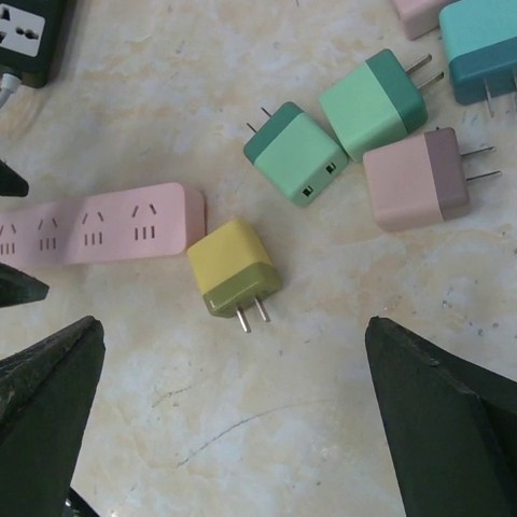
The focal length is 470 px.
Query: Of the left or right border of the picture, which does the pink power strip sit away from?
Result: right
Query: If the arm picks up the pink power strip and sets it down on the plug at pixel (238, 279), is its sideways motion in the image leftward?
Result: no
